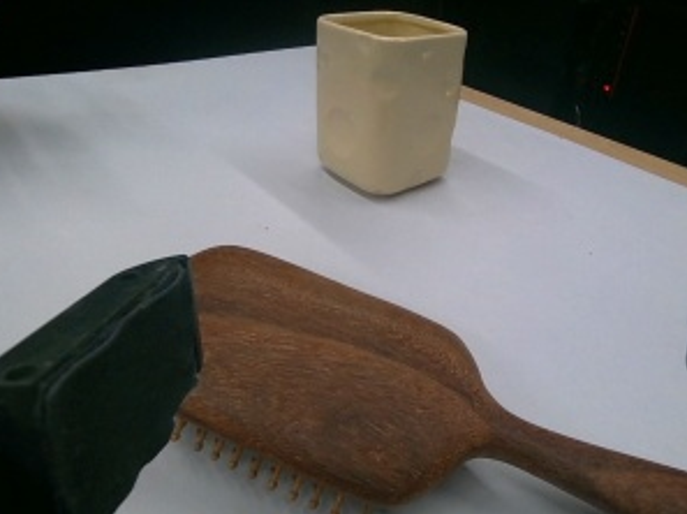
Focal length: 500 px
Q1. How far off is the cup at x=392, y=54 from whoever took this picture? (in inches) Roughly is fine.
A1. 12 inches.

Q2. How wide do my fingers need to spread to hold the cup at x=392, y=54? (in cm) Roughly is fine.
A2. The cup at x=392, y=54: about 10 centimetres.

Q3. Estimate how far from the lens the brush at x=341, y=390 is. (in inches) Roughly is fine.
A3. The camera is 6 inches from the brush at x=341, y=390.

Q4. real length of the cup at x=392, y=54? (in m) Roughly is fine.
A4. I'd guess 0.13 metres.

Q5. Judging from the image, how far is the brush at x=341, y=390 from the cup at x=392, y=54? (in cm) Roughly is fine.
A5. 21 centimetres

